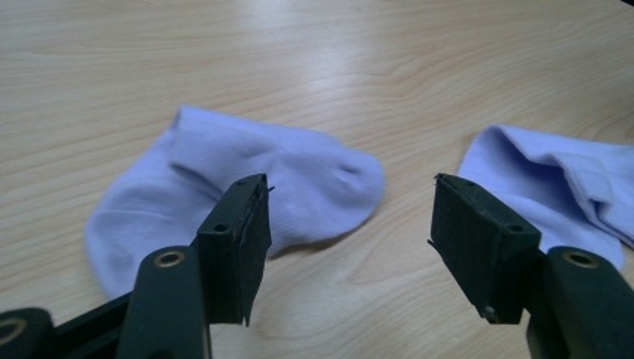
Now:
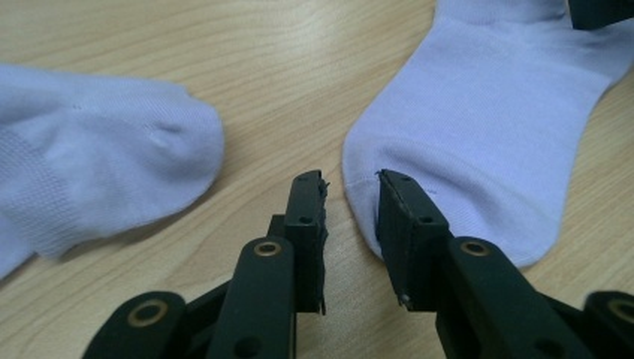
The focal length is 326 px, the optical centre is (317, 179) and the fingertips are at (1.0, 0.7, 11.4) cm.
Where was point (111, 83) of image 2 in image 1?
[297, 132]
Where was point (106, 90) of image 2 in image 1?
[297, 138]
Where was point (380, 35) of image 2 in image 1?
[469, 108]
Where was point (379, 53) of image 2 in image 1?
[469, 123]
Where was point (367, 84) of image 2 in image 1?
[464, 147]
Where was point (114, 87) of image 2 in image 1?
[301, 136]
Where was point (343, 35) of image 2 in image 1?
[440, 107]
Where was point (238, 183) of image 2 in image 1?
[386, 213]
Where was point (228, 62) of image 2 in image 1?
[359, 121]
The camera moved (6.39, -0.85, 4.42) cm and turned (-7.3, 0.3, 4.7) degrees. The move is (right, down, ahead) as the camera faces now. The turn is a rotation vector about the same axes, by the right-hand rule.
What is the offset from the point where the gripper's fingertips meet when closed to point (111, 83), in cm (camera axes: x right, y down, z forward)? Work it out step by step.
Same point in image 1: (297, 132)
Lens distortion: small
Without the rotation = (297, 132) rotated by (7.3, -0.3, -4.7) degrees = (289, 91)
Shift in x = 289 - 111 = 178 px
Pixels from centre = 289 - 317 = -28 px
Depth = (focal length × move right - pixels from centre × move ahead) / shift = (326 × 6.39 - (-28) × 4.42) / 178 = (2083.14 - (-123.76)) / 178 = 2206.9 / 178 = 12.4 cm
Right of the camera = (x - centre x) × depth / focal length = (111 - 317) × 12.4 / 326 = -7.8 cm
Down from the camera = (y - centre y) × depth / focal length = (83 - 179) × 12.4 / 326 = -3.7 cm
From the fingertips = (right, down, depth) - fingertips = (-7.8, -3.7, 12.4) - (1.0, 0.7, 11.4) = (-8.8, -4.4, 1.0) cm
Between the fingers? no
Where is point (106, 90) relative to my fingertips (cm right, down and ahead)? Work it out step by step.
Same point in image 1: (297, 138)
Lens distortion: small
Without the rotation = (297, 138) rotated by (7.3, -0.3, -4.7) degrees = (290, 97)
Shift in x = 290 - 106 = 184 px
Pixels from centre = 290 - 317 = -27 px
Depth = (focal length × move right - pixels from centre × move ahead) / shift = (326 × 6.39 - (-27) × 4.42) / 184 = (2083.14 - (-119.34)) / 184 = 2202.48 / 184 = 12.0 cm
Right of the camera = (x - centre x) × depth / focal length = (106 - 317) × 12.0 / 326 = -7.8 cm
Down from the camera = (y - centre y) × depth / focal length = (90 - 179) × 12.0 / 326 = -3.3 cm
From the fingertips = (right, down, depth) - fingertips = (-7.8, -3.3, 12.0) - (1.0, 0.7, 11.4) = (-8.8, -4.0, 0.6) cm
Between the fingers? no
